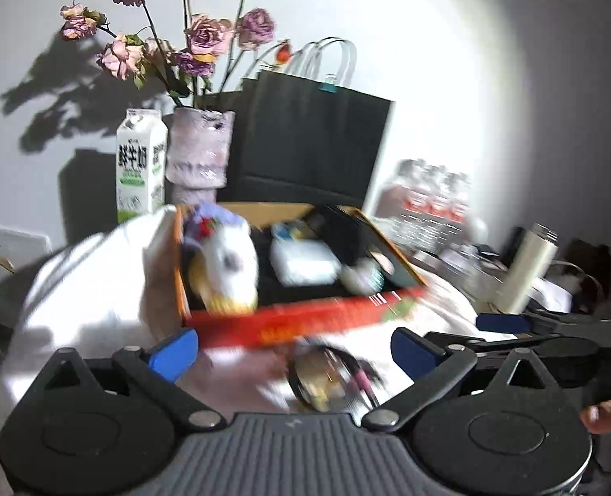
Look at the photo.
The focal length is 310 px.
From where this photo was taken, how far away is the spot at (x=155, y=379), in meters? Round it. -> Approx. 0.07 meters.
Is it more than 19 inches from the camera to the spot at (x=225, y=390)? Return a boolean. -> False
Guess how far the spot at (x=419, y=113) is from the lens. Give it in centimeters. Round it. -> Approx. 60 centimeters.
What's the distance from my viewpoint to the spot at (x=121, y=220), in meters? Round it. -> Approx. 0.48 meters.
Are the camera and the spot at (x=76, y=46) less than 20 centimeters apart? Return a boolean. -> False
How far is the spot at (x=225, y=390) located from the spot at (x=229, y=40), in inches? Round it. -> Approx. 18 inches.
